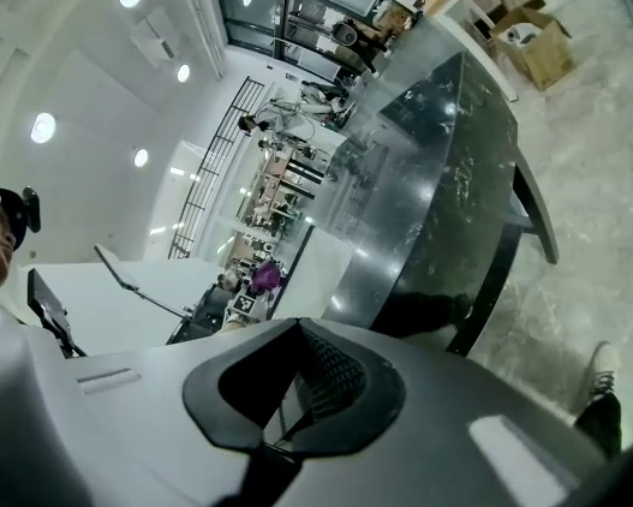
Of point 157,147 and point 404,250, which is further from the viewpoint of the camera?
point 157,147

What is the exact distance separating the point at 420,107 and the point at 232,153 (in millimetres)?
6242

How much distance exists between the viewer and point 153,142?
3380 millimetres

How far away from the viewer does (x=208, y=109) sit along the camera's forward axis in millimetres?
4239

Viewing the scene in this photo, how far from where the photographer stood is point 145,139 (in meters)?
3.128

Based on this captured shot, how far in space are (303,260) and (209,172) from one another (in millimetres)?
6202

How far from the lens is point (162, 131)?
3.475m

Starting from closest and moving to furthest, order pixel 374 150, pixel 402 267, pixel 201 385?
pixel 201 385 → pixel 402 267 → pixel 374 150

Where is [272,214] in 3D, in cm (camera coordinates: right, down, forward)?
(-115.8, -101.5, 458.4)

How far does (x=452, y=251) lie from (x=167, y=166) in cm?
688.2

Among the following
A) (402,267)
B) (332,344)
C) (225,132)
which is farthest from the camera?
(225,132)

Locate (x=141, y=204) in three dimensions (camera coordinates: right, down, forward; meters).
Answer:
(-5.249, -1.332, 3.926)

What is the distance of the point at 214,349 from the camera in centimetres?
6.6

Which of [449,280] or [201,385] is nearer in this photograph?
[201,385]

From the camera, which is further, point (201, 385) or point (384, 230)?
point (384, 230)

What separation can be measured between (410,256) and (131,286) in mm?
1555

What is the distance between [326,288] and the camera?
326 mm

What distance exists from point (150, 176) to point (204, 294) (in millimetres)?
4960

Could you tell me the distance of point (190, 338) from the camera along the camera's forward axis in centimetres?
117.8

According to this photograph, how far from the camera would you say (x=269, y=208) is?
14.401 feet

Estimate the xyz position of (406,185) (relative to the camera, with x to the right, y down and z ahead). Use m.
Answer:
(0.101, -0.073, 0.184)

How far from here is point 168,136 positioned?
3757 mm
